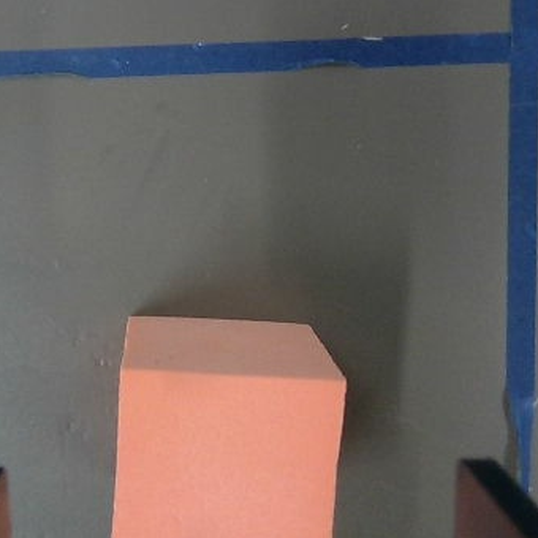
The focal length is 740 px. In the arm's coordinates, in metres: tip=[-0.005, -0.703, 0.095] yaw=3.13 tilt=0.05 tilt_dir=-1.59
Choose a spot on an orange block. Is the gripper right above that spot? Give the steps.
Orange block: at (230, 404)
Going straight down, the gripper lands at: (219, 431)
Error right in the image ≈ 0.003 m
Error up in the image ≈ 0.007 m
Image right, in the arm's axes = (cos(yaw), sin(yaw)) = (cos(3.13), sin(3.13)) = (-1.000, 0.012)
Image up, in the arm's axes = (-sin(yaw), cos(yaw)) = (-0.012, -1.000)
Move = error right × image right + error up × image up = 0.003 × (-1.000, 0.012) + 0.007 × (-0.012, -1.000) = (-0.003, -0.007) m
Target = tip + move = (-0.005, -0.703) + (-0.003, -0.007) = (-0.008, -0.710) m
Distance to move = √((-0.003)² + (-0.007)²) = 0.008 m
Lined up (within 0.02 m)? 0.008 < 0.02, so yes
